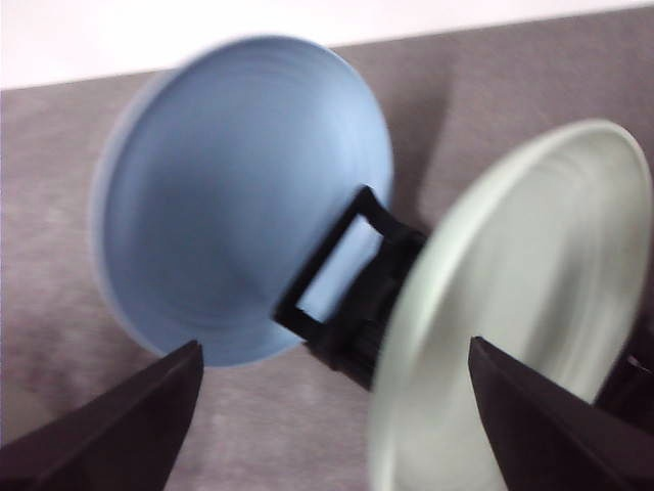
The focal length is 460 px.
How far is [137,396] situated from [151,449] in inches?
0.50

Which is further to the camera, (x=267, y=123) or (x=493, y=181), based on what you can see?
(x=267, y=123)

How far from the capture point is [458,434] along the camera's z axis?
204mm

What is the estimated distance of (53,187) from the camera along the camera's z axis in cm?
53.9

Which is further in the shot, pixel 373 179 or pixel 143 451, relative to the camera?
pixel 373 179

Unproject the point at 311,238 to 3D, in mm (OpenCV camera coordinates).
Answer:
(-18, -4, 329)

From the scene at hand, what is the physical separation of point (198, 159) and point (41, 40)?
474 millimetres

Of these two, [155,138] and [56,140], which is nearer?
[155,138]

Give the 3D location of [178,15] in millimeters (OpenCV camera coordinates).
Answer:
(-169, -245, 498)

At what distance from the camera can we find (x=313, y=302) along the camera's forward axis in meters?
0.326

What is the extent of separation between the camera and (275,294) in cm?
32.3

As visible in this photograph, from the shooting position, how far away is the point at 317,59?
27.1 centimetres

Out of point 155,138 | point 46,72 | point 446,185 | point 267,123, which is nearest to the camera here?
point 155,138

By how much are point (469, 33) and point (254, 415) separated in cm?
38.1

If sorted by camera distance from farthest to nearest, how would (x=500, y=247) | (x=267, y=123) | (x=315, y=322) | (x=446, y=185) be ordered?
(x=446, y=185), (x=315, y=322), (x=267, y=123), (x=500, y=247)

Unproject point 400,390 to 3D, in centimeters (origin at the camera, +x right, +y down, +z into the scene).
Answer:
(1.9, 4.4, 13.8)

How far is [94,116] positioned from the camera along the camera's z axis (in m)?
0.573

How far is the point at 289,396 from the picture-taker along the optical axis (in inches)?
13.40

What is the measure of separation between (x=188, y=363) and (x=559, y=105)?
360 millimetres

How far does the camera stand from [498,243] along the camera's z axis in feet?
0.631

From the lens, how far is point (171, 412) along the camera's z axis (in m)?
0.103

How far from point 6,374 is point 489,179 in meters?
0.485

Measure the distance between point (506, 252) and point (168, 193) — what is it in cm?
17.5
